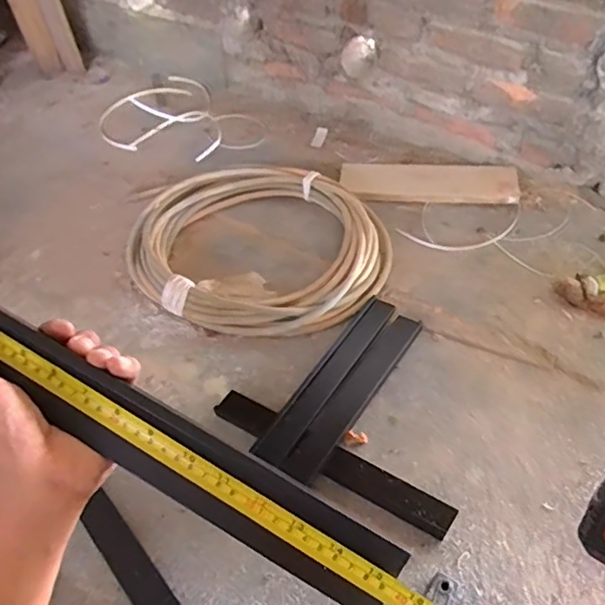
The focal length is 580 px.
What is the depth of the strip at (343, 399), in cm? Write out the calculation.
Edges: (407, 318), (293, 478)
Actual size ≈ 30.2 cm
Size in the image = √((407 − 293)² + (478 − 318)²) = 196 px
Distance = focal length × actual size / size in the image = 580 × 30.2 / 196 = 89.4 cm
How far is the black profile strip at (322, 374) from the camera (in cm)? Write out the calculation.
Edges: (380, 301), (262, 459)
Actual size ≈ 31.0 cm
Size in the image = √((380 − 262)² + (459 − 301)²) = 197 px
Distance = focal length × actual size / size in the image = 580 × 31.0 / 197 = 91.3 cm
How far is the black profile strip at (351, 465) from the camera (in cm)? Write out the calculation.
Edges: (222, 399), (451, 527)
Actual size ≈ 36.9 cm
Size in the image = √((451 − 222)² + (527 − 399)²) = 262 px
Distance = focal length × actual size / size in the image = 580 × 36.9 / 262 = 81.7 cm
